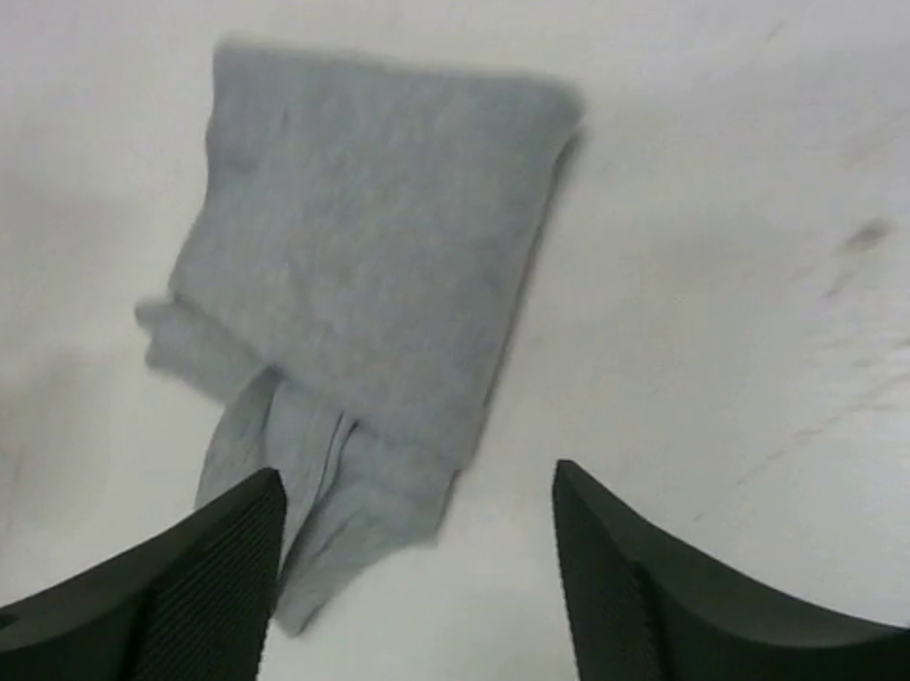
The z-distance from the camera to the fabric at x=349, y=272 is 30 cm.
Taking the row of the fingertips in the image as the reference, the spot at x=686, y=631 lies below it.
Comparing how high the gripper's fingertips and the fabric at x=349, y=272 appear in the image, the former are lower.
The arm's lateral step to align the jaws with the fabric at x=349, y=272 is 3 cm to the left.
